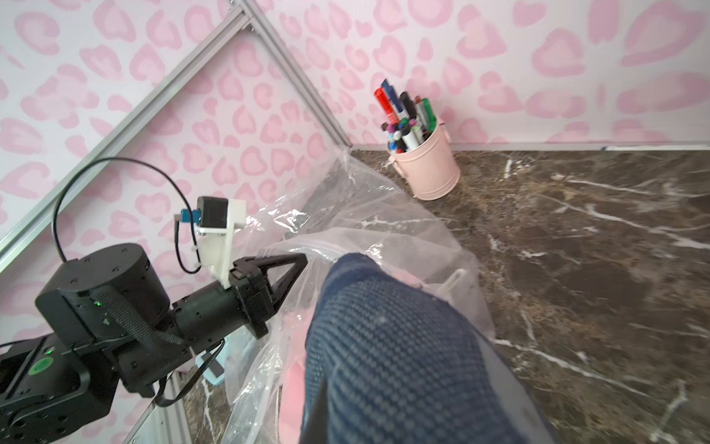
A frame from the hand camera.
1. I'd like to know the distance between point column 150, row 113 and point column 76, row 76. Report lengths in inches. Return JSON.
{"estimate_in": 4.7}
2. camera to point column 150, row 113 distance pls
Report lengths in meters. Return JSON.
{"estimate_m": 0.518}
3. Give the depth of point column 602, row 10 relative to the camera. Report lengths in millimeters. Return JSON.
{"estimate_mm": 307}
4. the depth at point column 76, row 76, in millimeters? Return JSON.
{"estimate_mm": 470}
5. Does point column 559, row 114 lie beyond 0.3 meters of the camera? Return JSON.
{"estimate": true}
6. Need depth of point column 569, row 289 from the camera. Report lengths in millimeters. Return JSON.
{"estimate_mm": 318}
